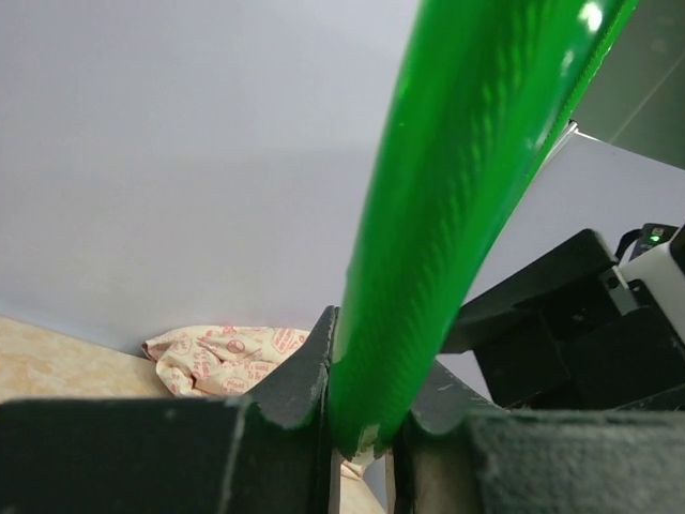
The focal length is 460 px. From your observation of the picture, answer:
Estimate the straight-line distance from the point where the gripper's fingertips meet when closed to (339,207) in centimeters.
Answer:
72.0

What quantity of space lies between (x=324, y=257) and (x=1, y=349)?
51.7 cm

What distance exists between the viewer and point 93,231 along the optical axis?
64.7 centimetres

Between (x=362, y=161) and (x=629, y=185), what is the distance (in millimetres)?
537

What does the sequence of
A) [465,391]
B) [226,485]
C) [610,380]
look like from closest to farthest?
1. [226,485]
2. [465,391]
3. [610,380]

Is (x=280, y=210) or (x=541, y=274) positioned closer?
(x=541, y=274)

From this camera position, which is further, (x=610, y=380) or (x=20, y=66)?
(x=20, y=66)

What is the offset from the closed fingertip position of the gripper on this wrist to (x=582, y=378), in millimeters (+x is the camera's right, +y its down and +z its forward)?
(109, 39, 68)

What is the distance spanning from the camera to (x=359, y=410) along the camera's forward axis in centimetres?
8.3

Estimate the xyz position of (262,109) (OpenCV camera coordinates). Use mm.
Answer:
(-116, -217, 685)

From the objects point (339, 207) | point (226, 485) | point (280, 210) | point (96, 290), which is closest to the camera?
point (226, 485)

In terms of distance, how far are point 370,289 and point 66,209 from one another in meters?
0.66

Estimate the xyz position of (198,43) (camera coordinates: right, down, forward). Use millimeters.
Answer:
(-183, -272, 594)

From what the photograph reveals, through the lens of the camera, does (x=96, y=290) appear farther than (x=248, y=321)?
No

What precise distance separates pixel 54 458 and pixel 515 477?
0.106ft

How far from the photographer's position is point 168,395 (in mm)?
722

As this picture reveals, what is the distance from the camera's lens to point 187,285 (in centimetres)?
77.0

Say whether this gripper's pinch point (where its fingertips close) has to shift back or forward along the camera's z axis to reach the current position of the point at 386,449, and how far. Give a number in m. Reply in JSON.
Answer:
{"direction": "back", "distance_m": 0.056}

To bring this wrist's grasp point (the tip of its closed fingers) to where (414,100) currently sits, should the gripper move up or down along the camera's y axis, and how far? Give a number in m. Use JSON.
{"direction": "up", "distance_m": 0.038}

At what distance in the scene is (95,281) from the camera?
0.68 meters

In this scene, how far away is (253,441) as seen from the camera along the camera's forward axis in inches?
1.66

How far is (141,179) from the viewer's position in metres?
0.65

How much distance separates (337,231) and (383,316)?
2.689 ft

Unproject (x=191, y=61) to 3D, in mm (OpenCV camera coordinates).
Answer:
(-194, -251, 601)

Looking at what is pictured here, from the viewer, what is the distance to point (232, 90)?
64.7cm

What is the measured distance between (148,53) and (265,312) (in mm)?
489

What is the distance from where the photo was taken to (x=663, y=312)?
8.50 inches
